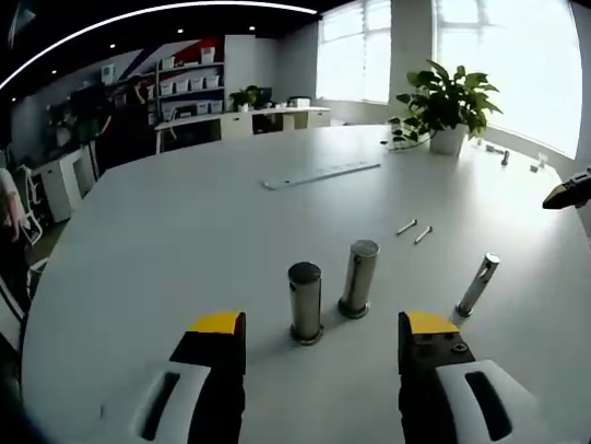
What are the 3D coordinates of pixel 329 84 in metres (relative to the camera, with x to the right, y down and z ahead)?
(0.557, -2.436, 3.575)

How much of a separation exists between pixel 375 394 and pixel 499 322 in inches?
5.49

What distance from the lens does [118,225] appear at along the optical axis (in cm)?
30.3

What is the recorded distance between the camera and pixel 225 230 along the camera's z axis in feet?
0.96

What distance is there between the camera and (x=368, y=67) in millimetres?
2752

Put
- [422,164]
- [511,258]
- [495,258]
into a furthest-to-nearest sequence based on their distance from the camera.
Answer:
[422,164] → [511,258] → [495,258]

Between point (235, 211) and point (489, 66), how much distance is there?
2722 millimetres

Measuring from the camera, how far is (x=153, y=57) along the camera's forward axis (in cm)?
339.1

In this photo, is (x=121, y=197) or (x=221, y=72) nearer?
(x=121, y=197)

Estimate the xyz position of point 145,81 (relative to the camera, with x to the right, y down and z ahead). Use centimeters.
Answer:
(-334.8, -294.9, 355.1)

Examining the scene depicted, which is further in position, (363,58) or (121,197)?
(363,58)

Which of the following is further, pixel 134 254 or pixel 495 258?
pixel 134 254

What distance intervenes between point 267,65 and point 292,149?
5221 millimetres

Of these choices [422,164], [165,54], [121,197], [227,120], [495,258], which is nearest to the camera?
[495,258]

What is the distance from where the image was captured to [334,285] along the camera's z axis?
0.21 metres

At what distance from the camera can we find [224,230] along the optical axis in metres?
0.29

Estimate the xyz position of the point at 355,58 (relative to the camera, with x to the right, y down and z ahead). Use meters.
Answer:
(0.884, -2.560, 2.884)

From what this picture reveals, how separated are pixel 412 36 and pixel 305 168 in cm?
284.1

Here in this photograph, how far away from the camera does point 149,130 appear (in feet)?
8.85

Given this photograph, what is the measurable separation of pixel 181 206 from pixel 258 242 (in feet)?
0.59

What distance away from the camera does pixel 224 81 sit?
4206 millimetres

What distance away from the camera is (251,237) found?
0.28 meters

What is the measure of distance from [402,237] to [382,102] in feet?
10.53
